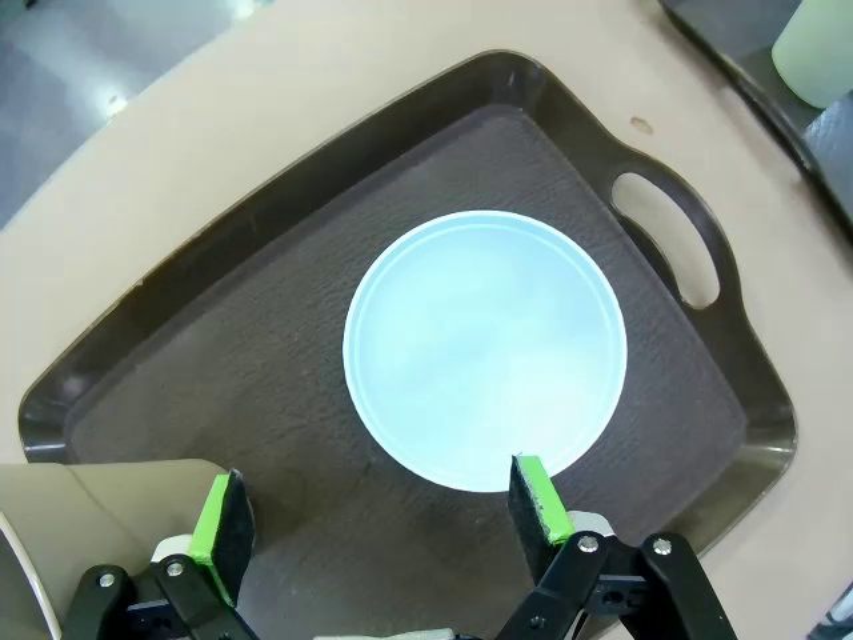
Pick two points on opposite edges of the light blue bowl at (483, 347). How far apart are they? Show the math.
Actual size ≈ 11.3 cm
Edge pixels: (351, 394), (619, 305)
Size in pixels = √((619 − 351)² + (394 − 305)²) = 282 px
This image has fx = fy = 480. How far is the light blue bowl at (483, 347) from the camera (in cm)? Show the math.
Depth = focal length × actual size ÷ size in pixels = 480 × 11.3 ÷ 282 = 19.2 cm
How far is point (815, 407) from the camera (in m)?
0.227
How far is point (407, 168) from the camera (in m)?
0.258
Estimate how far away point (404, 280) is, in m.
0.194
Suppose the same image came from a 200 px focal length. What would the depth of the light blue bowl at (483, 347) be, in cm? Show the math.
Depth = focal length × actual size ÷ size in pixels = 200 × 11.3 ÷ 282 = 8.0 cm
